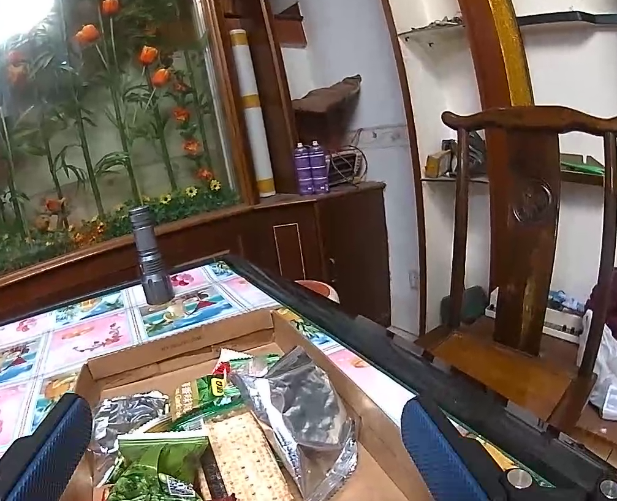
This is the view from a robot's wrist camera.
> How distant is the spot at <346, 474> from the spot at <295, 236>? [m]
roughly 1.37 meters
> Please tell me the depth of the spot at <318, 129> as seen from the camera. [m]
The spot at <318, 129> sits about 1.70 meters away.
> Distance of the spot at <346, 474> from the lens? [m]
Somewhere near 0.20 meters.
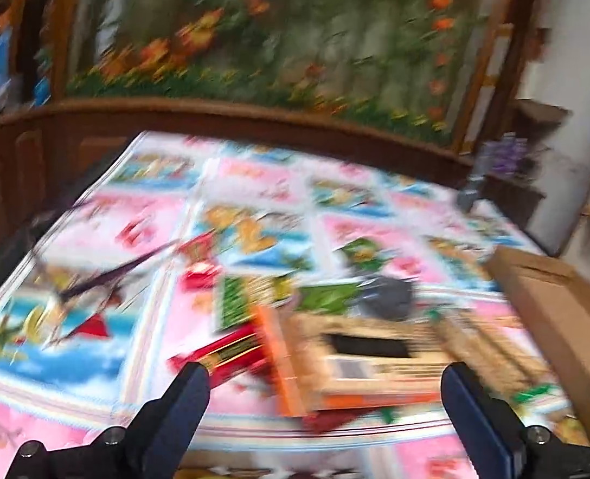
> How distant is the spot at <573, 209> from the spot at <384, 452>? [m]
roughly 1.81 meters
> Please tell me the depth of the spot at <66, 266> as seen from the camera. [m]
The spot at <66, 266> sits about 0.25 meters away.
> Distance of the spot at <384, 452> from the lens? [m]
Somewhere near 0.16 meters.
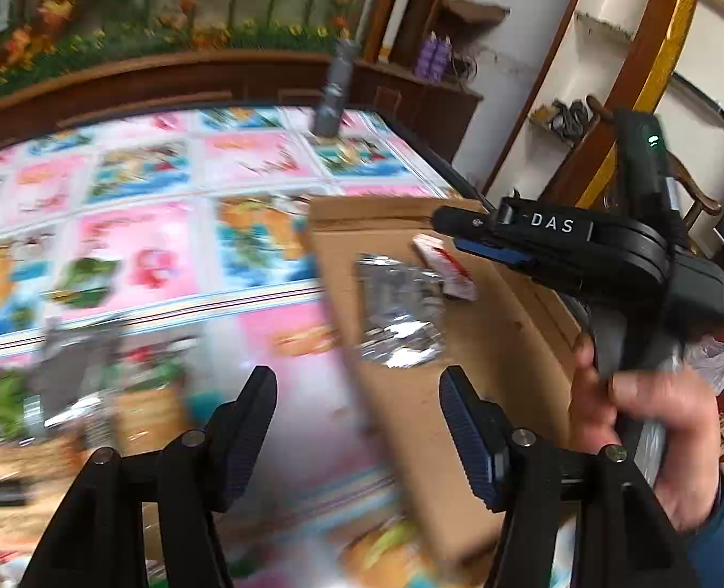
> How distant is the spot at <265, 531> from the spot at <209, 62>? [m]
roughly 1.24 meters
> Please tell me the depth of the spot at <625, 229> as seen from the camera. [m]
The spot at <625, 229> sits about 0.10 meters away.
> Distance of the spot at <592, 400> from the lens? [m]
Somewhere near 0.13 meters.
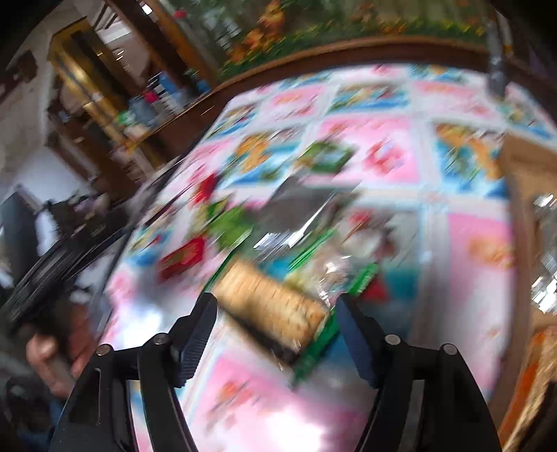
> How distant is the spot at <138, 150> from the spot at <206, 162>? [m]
roughly 1.82 meters
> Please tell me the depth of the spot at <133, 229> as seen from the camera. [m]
The spot at <133, 229> sits about 0.36 meters away.
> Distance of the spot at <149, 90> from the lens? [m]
Somewhere near 1.23 meters.
